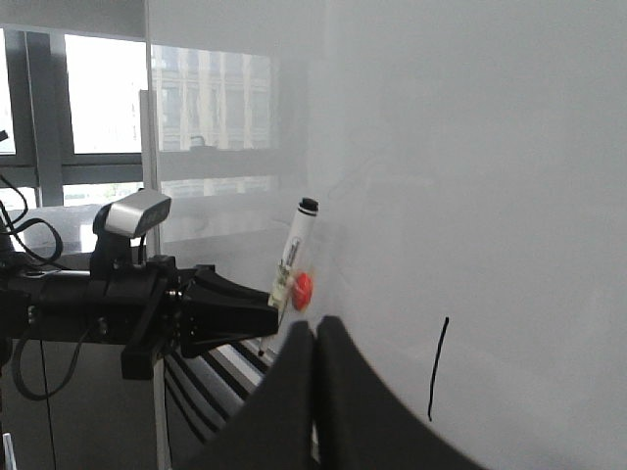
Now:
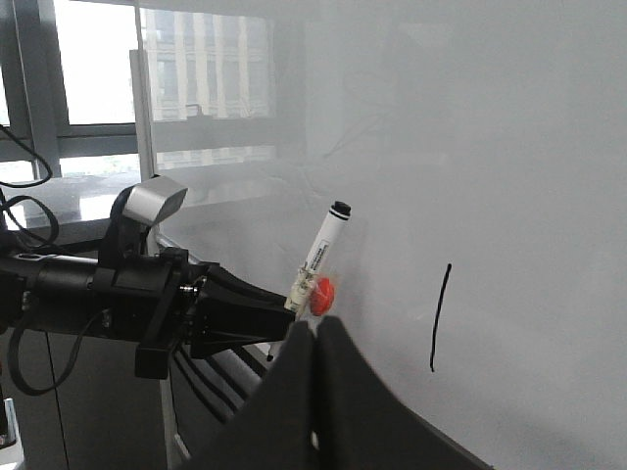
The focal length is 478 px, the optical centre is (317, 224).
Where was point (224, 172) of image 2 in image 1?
[225, 203]
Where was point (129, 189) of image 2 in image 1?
moved
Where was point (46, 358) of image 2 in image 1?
[38, 389]
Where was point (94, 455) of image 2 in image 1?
out of view
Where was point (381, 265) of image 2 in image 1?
[379, 300]
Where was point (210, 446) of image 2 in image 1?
on the gripper
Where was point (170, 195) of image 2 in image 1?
moved
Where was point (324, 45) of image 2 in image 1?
[325, 81]
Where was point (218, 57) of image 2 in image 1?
[222, 90]
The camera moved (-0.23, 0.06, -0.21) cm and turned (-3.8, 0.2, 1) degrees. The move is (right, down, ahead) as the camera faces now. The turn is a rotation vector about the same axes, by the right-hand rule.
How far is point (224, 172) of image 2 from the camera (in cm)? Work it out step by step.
In image 1: (225, 203)
Lens distortion: small
Without the rotation = (225, 203) rotated by (3.8, -0.2, -1) degrees = (222, 173)
Shift in x = 222 − 224 = -2 px, too small to triangulate
Depth ≈ 56.4 cm
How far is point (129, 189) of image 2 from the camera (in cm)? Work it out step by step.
In image 1: it moved, so can't triangulate
Depth ≈ 32.5 cm
